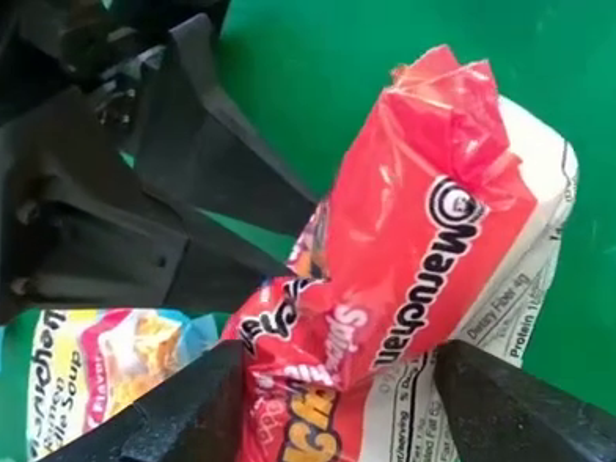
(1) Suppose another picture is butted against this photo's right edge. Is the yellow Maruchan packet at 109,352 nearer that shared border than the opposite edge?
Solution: no
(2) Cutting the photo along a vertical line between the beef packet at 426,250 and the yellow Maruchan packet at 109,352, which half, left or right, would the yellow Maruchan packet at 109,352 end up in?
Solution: left
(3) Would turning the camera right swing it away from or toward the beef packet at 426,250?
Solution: toward
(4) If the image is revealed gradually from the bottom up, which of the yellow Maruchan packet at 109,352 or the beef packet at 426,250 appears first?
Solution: the yellow Maruchan packet
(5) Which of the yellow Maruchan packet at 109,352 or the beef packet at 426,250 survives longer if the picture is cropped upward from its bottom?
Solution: the beef packet
